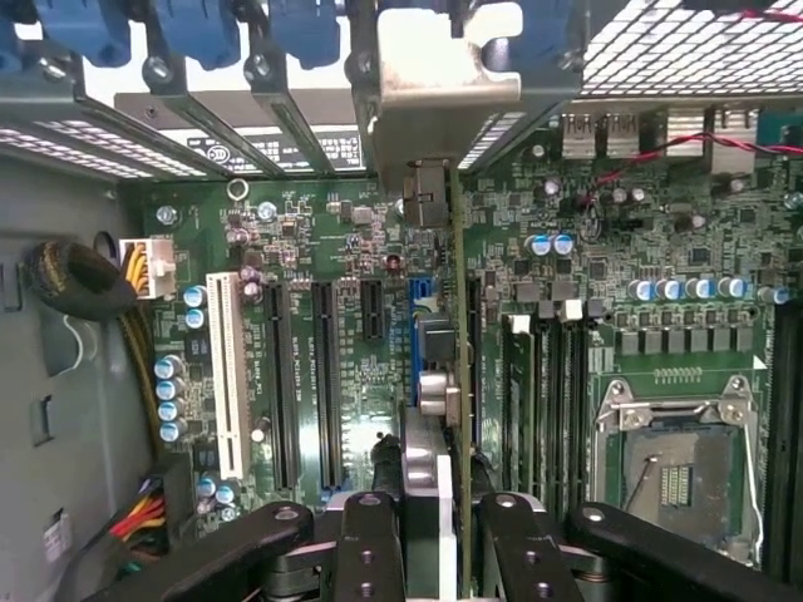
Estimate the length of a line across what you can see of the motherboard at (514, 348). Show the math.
Physical span: about 27.4 cm
Edge pixels: (154, 332), (771, 360)
Apparent span = sqrt((771 - 154)^2 + (360 - 332)^2) = 618 px
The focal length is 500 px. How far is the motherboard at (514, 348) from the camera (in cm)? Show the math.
Distance from the camera = focal length * physical span / apparent span = 500 * 27.4 / 618 = 22.2 cm
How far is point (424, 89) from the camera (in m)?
0.09
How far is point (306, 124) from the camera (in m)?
0.13
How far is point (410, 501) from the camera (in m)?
0.11
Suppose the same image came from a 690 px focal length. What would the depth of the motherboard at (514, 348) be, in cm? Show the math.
Distance from the camera = focal length * physical span / apparent span = 690 * 27.4 / 618 = 30.6 cm
